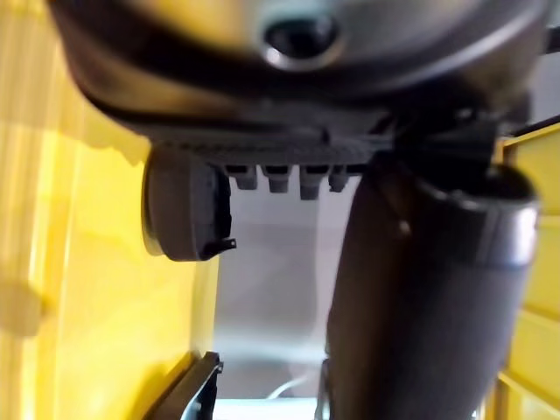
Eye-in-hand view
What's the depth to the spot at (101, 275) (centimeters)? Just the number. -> 17.9
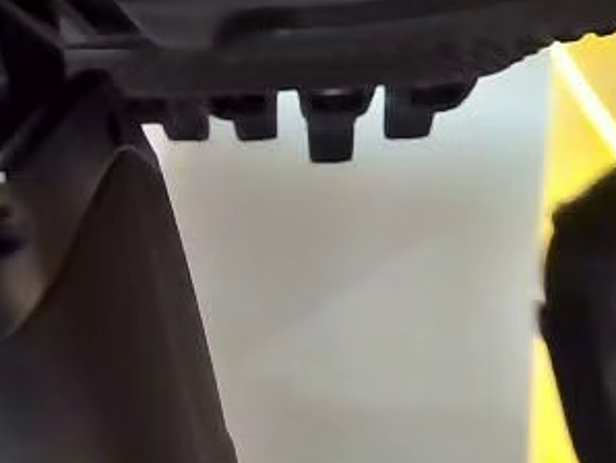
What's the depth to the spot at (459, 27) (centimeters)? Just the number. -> 7.7
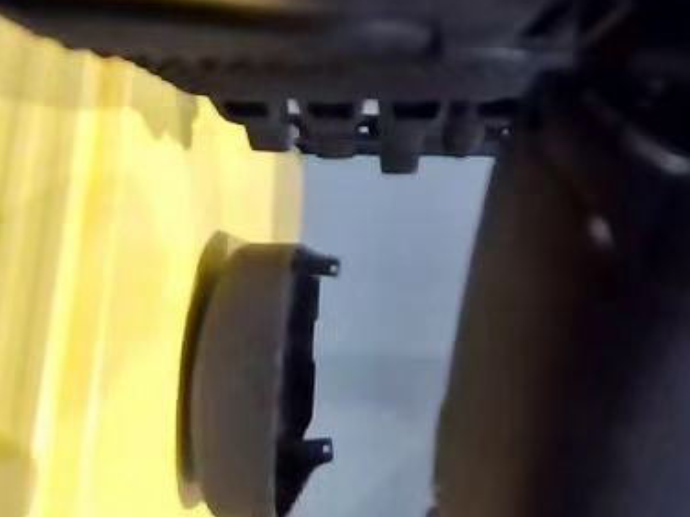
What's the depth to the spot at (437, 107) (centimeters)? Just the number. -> 9.1
